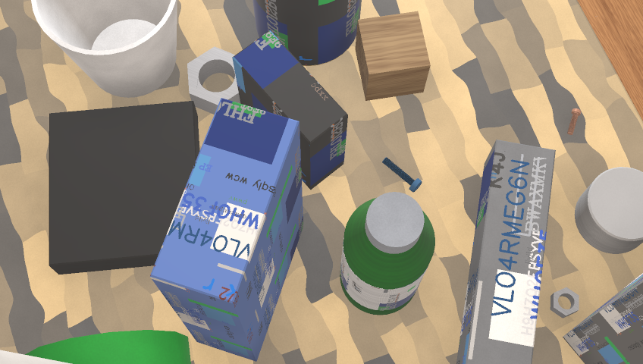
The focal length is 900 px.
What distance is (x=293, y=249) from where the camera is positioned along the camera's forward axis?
575 mm

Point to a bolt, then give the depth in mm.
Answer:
(403, 175), 601 mm

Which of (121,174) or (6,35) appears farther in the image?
(6,35)

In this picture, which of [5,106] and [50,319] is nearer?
[50,319]

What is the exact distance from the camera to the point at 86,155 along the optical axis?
584mm

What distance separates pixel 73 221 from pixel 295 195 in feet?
0.518

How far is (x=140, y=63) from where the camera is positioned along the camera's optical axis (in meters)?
0.568

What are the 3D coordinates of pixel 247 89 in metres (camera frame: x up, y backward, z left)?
(0.058, -0.564, 0.046)

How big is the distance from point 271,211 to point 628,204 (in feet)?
0.835

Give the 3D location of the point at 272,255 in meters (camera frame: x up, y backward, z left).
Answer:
(-0.039, -0.484, 0.026)

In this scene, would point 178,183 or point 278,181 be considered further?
point 178,183

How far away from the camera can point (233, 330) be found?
47.4 cm

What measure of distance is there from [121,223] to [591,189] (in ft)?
0.973

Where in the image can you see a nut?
(572, 299)

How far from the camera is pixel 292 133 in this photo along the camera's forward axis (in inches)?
16.86

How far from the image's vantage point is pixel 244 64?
542 millimetres

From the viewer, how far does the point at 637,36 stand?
1.616 meters

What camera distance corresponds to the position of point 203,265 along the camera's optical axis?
40.6 cm

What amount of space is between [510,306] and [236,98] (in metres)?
0.227
